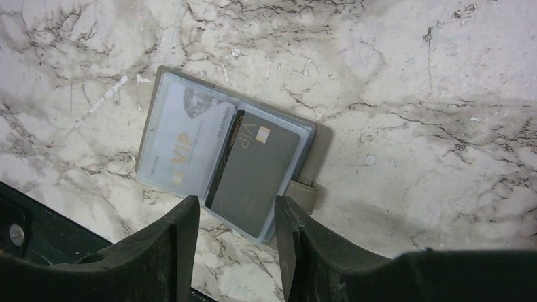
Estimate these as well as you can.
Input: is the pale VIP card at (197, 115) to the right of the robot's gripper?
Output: No
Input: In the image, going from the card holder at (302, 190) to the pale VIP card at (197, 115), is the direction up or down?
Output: up
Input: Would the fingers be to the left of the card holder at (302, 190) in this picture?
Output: Yes
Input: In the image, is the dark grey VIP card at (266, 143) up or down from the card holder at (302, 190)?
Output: up
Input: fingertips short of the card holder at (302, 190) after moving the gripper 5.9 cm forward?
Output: No
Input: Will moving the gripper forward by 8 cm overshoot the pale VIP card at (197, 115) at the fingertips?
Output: No
